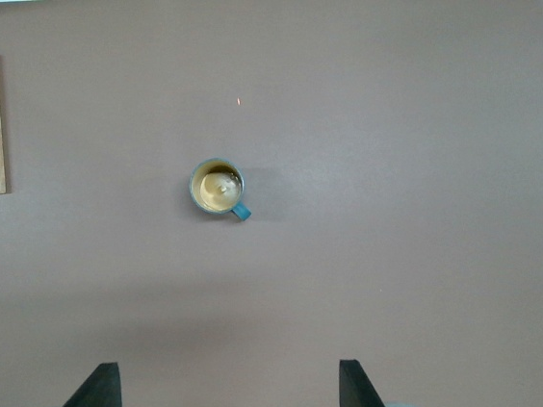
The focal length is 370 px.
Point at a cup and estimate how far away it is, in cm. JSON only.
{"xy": [217, 182], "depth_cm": 64.9}
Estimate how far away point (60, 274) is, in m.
0.664
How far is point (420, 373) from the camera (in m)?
0.669
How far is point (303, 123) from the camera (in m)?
0.649
